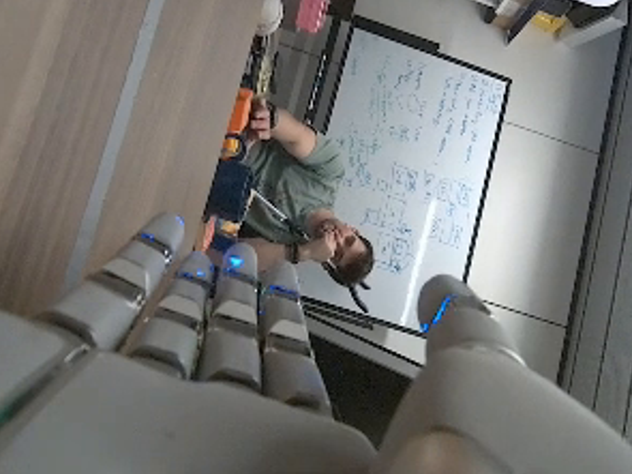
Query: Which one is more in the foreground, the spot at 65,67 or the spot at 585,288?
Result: spot at 65,67
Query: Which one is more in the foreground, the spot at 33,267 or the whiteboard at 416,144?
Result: spot at 33,267
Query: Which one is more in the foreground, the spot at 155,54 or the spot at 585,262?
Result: spot at 155,54
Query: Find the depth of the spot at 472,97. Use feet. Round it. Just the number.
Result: 8
